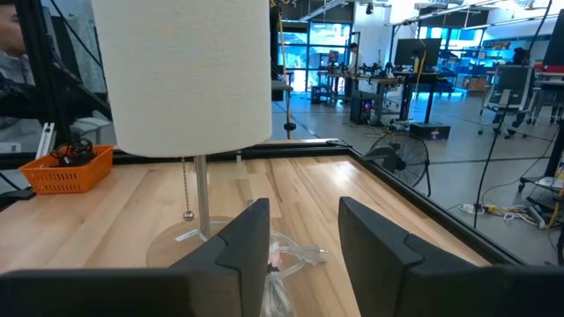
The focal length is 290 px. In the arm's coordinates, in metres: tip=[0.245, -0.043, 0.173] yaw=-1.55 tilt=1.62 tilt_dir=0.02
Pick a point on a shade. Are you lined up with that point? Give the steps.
Shade: at (185, 49)
Spot straight below the gripper: below the image
Offset right in the image: about -0.082 m
Offset up in the image: about 0.129 m
Image right, in the arm's axes = (cos(yaw), sin(yaw)) = (cos(-1.55), sin(-1.55)) = (0.021, -1.000)
Image up, in the arm's axes = (-sin(yaw), cos(yaw)) = (1.000, 0.021)
Move = offset right * image right + offset up * image up = -0.082 * (0.021, -1.000) + 0.129 * (1.000, 0.021) = (0.127, 0.085) m
Target = tip + move = (0.245, -0.043) + (0.127, 0.085) = (0.372, 0.042) m
Distance to move = sqrt(0.127^2 + 0.085^2) = 0.153 m
Lined up (within 0.02 m)? 0.153 >= 0.02, so no
